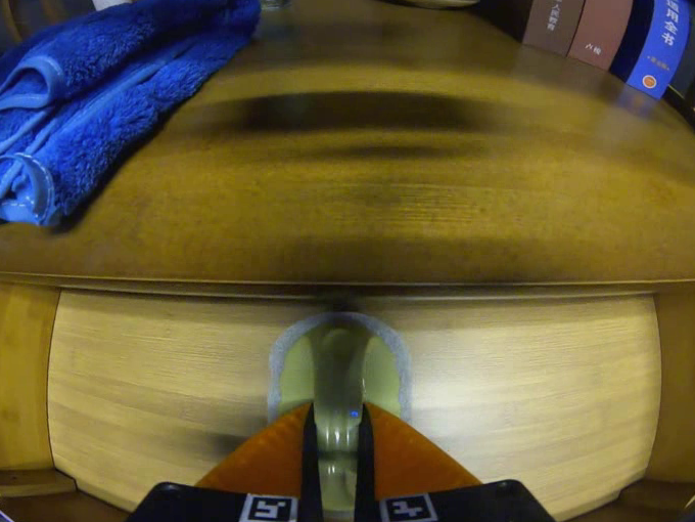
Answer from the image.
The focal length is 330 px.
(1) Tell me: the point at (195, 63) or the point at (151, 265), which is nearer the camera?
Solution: The point at (151, 265)
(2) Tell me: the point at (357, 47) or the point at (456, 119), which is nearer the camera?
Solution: The point at (456, 119)
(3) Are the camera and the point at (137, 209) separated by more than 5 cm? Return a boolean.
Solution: True
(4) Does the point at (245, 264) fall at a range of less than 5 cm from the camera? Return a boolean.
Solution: False
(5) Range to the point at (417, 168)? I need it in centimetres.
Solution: 9.6 cm
